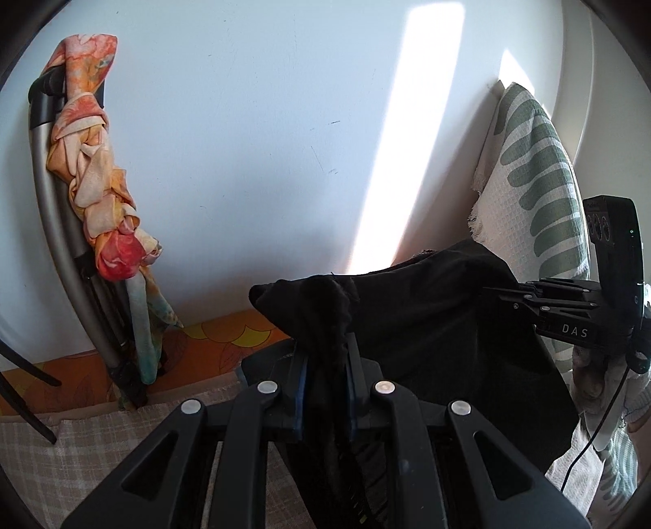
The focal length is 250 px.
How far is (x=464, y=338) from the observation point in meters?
0.17

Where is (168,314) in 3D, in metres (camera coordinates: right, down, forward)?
(-0.145, 0.037, 0.199)

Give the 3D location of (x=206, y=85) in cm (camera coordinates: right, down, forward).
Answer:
(-9.2, -14.8, 13.7)

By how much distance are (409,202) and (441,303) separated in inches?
8.95

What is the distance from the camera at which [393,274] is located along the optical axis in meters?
0.18

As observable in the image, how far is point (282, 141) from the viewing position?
0.21 meters

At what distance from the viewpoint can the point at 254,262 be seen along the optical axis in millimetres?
283

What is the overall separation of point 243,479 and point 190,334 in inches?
11.24

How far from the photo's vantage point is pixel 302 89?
17.9cm

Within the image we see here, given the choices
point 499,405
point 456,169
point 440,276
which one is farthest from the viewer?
point 456,169

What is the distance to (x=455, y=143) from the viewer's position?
0.32 metres

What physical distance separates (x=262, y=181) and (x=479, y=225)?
0.37m

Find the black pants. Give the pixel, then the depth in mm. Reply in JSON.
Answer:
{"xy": [427, 318], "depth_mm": 169}

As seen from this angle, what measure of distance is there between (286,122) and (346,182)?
0.344ft

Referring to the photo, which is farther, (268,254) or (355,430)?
(268,254)

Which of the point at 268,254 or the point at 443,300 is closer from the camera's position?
the point at 443,300

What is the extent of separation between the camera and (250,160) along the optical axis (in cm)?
20.3

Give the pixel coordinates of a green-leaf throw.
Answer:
[533, 183]

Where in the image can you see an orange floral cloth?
[101,171]

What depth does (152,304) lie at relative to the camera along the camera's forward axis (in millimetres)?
178
